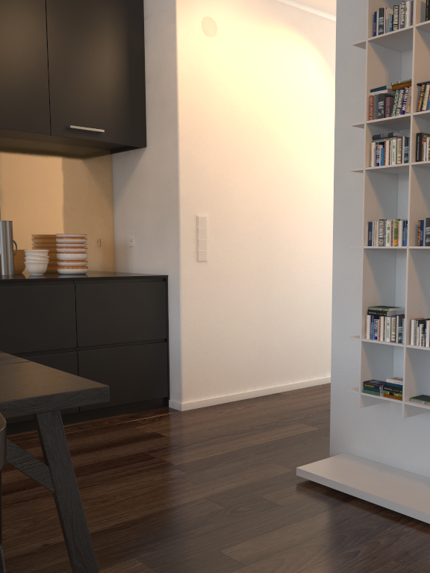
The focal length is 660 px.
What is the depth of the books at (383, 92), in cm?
273.2
